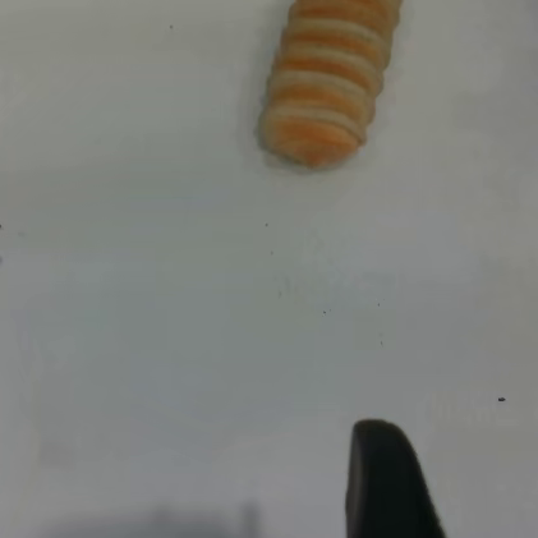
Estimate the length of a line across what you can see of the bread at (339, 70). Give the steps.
Actual size ≈ 6.4 cm
Endpoints: (276, 55), (383, 81)
Apparent size = √((383 − 276)² + (81 − 55)²) = 110 px
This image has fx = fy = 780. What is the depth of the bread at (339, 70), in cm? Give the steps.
Depth = focal length × actual size / apparent size = 780 × 6.4 / 110 = 45.4 cm
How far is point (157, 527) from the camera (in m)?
0.409
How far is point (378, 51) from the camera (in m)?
0.454
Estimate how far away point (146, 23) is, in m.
0.491
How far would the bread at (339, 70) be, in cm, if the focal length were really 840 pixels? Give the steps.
Depth = focal length × actual size / apparent size = 840 × 6.4 / 110 = 48.9 cm
